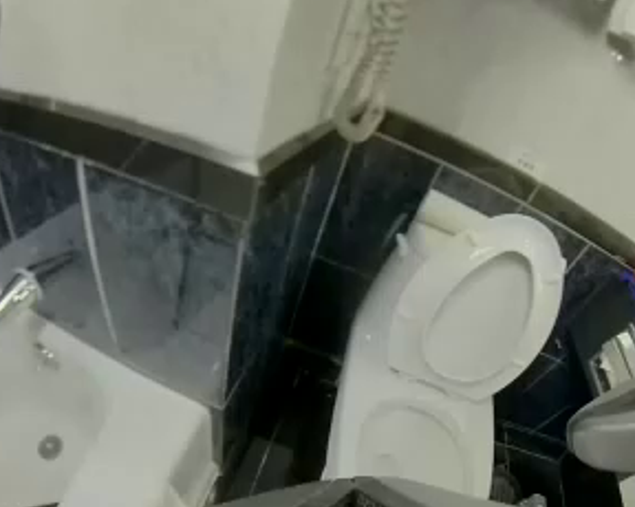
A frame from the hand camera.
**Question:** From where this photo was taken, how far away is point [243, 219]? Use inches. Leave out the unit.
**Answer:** 12.8

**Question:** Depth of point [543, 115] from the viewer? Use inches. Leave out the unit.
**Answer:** 25.3

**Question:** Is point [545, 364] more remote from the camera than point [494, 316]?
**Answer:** yes

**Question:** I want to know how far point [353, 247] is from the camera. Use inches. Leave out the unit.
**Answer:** 38.1

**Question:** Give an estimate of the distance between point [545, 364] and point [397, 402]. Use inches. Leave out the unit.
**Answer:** 26.0

